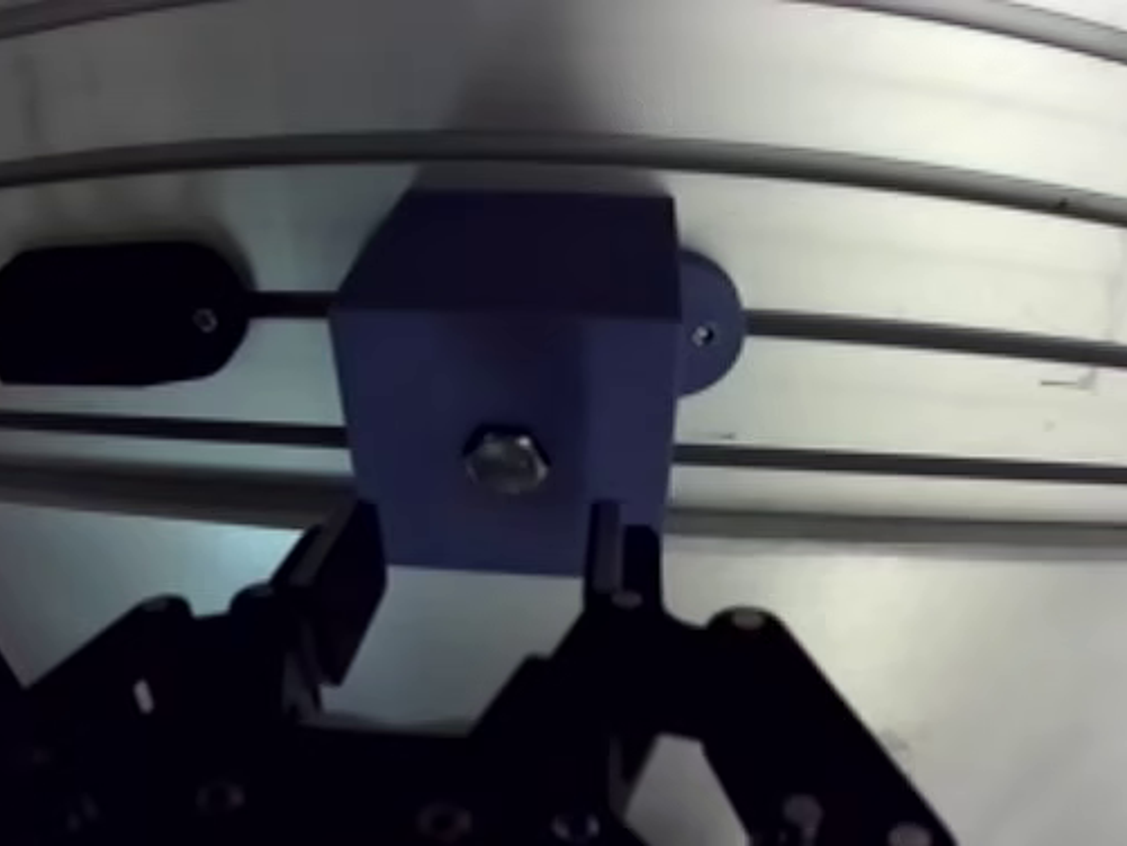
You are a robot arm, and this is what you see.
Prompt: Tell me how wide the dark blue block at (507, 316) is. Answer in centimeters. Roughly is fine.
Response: 7 centimeters.

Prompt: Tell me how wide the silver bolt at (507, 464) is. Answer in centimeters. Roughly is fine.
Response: 2 centimeters.

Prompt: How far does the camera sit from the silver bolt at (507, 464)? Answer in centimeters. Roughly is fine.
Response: 19 centimeters.

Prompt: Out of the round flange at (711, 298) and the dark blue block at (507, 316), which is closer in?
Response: The dark blue block.

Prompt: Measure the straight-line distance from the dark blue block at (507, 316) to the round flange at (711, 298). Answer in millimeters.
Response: 80 millimeters.

